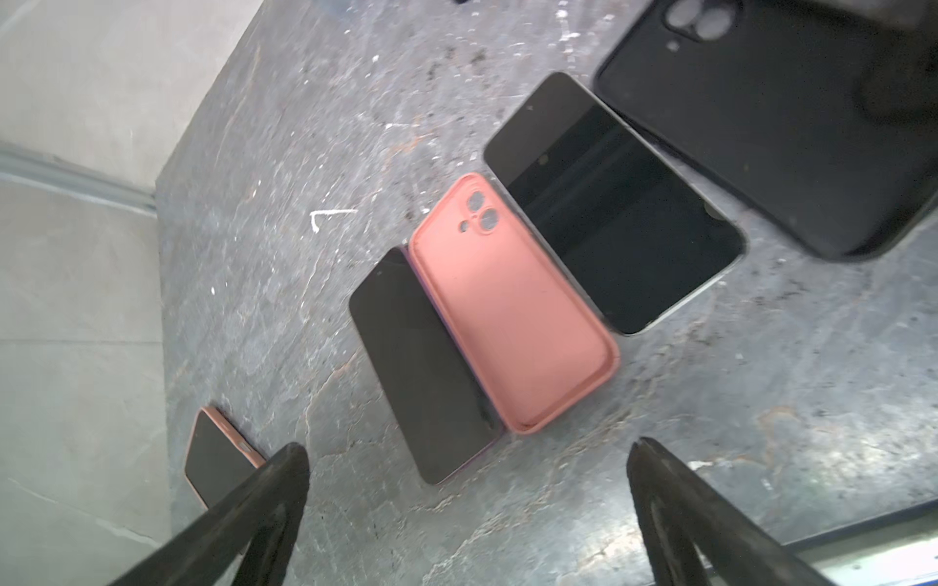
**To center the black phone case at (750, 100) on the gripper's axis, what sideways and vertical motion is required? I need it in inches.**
right 5.5 in, up 3.5 in

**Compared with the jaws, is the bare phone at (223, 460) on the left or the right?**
left

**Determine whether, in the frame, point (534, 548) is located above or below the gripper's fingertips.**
below

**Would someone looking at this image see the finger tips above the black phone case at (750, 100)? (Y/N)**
N

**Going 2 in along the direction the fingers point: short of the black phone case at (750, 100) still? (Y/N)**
Y

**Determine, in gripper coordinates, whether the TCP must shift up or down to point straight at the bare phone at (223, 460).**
down

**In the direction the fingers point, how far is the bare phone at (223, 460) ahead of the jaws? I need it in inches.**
6.2 in

